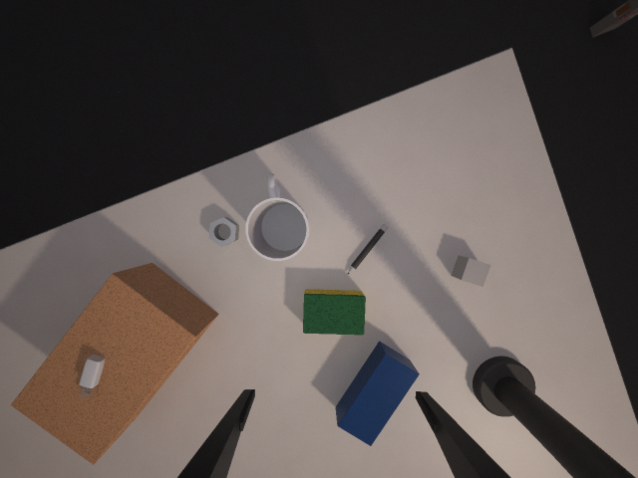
- 3D distance between the plug at column 91, row 374 and the box at column 133, row 351: 5.1cm.
- 3D distance between the mug at column 277, row 225 and the pen at column 368, row 248: 14.3cm.
- 3D distance between the block at column 375, row 393 and the cube at column 471, row 270: 22.6cm.
- 3D distance between point column 558, row 197 and point column 326, row 261: 37.2cm.
- 3D distance between the nut at column 215, row 234 and the sponge at column 334, row 312: 21.0cm.
